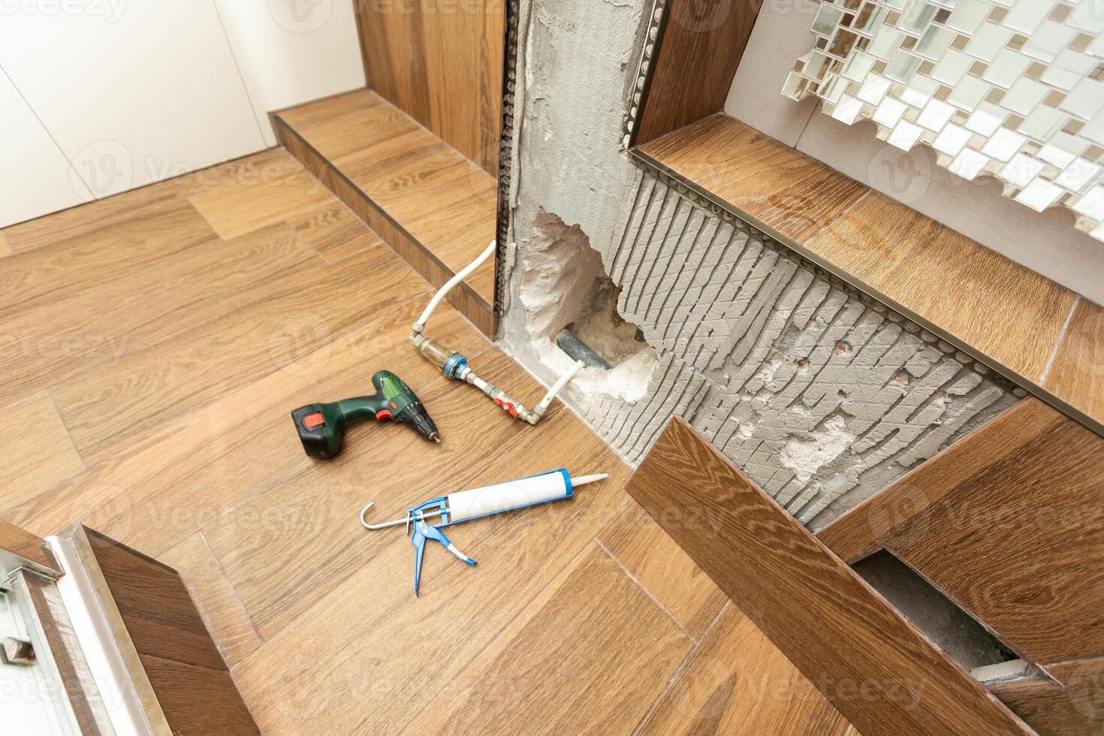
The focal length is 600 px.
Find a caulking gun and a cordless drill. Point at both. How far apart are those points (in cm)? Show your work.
Caulking gun: at (479, 508), depth ≈ 101.8 cm
Cordless drill: at (350, 409), depth ≈ 109.7 cm
Difference in the image plane ≈ 29.5 cm
Depth difference = 109.7 - 101.8 = 7.9 cm
Distance = sqrt(difference in the image plane^2 + depth difference^2) = sqrt(29.5^2 + 7.9^2) = 30.5 cm
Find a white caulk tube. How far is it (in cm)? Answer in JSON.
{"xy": [514, 494], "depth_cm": 102.9}
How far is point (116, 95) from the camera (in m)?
1.37
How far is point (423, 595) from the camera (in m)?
0.96
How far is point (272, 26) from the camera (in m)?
1.49
